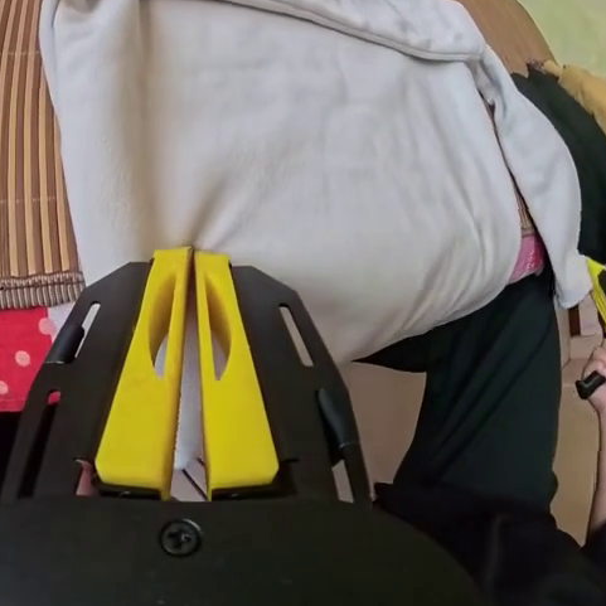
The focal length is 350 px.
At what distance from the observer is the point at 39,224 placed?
0.137 m

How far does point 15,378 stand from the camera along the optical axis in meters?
0.136

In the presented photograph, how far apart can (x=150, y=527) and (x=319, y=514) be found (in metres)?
0.028

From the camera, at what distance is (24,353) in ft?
0.448

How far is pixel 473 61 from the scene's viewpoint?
368mm

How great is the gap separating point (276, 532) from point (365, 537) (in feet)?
0.051

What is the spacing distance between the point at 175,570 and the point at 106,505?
0.015 m

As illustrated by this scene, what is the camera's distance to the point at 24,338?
13.5 cm

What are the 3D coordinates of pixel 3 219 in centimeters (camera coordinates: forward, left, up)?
(12.5, 14.1, 3.8)

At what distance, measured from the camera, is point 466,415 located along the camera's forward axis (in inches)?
17.59

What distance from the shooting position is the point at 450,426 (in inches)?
18.03

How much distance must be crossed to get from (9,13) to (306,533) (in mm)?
296

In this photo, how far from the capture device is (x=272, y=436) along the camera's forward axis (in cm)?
7.4

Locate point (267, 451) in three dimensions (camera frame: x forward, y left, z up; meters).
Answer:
(0.071, 0.006, -0.030)

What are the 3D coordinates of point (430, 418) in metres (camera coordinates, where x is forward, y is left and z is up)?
(0.495, -0.186, -0.163)

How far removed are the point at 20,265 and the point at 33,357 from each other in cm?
4.7

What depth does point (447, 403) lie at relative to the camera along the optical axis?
476mm
